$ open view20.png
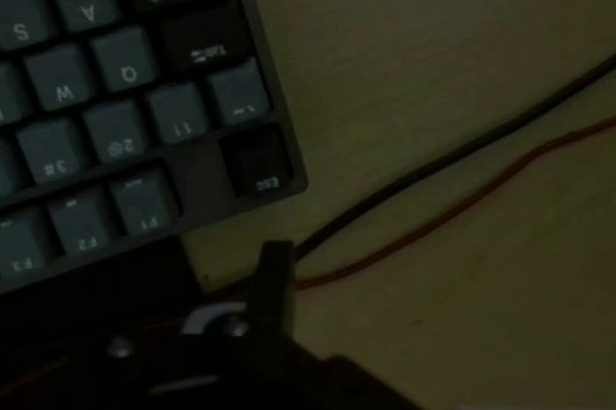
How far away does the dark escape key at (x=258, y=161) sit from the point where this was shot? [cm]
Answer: 21.3
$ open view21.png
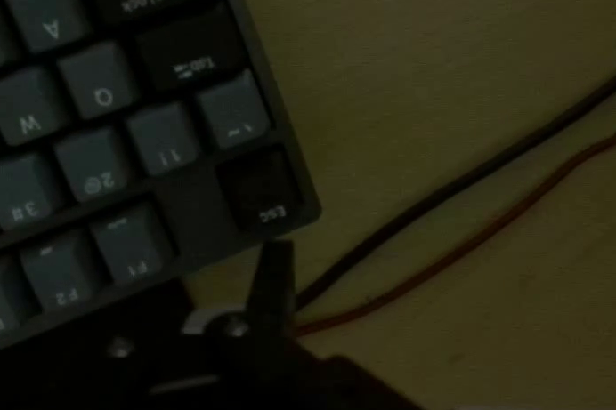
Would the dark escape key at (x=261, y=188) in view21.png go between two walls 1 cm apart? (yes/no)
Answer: No
